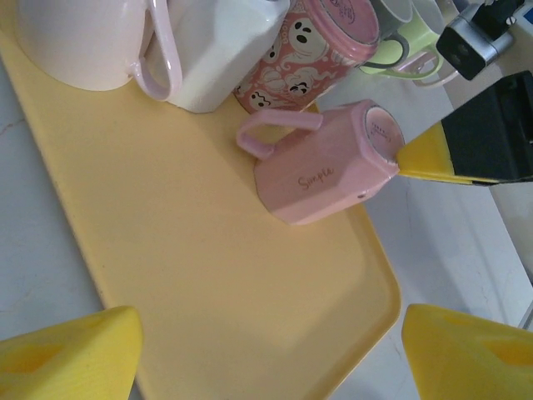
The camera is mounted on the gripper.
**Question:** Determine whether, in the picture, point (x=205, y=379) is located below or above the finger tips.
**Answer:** Below.

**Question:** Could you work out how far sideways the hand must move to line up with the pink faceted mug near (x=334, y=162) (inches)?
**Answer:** 1.9 inches to the right.

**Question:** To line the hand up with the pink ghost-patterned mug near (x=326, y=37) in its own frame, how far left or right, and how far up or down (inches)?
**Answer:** 1.6 inches to the right; 3.0 inches up.

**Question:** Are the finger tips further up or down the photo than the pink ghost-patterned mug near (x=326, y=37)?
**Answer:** Down.

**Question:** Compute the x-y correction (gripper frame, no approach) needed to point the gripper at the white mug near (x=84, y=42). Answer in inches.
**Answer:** 4.5 inches to the left; 2.9 inches up.

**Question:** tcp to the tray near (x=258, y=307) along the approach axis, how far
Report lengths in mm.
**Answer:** 130 millimetres.

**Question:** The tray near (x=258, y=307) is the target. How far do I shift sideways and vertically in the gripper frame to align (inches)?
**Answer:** 0.4 inches to the left; 4.7 inches down.

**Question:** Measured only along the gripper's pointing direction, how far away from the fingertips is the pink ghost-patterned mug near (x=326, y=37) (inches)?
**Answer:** 7.6 inches.

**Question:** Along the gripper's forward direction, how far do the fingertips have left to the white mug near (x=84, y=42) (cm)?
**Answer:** 15.0 centimetres.

